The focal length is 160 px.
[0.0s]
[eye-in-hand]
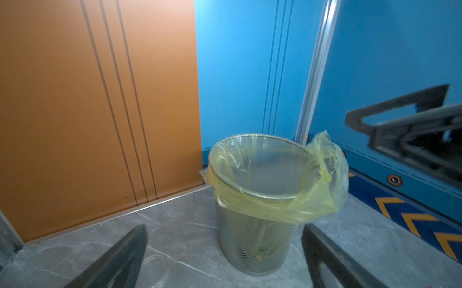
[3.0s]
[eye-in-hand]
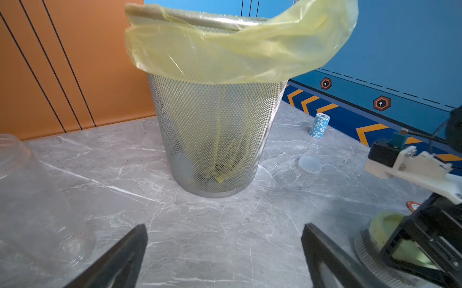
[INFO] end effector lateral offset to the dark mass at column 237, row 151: Right 0.8in
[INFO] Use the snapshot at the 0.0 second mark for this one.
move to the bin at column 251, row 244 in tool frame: Right 2.3in, down 10.8in and forward 6.6in
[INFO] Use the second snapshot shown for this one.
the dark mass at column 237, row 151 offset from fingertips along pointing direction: 6.7in
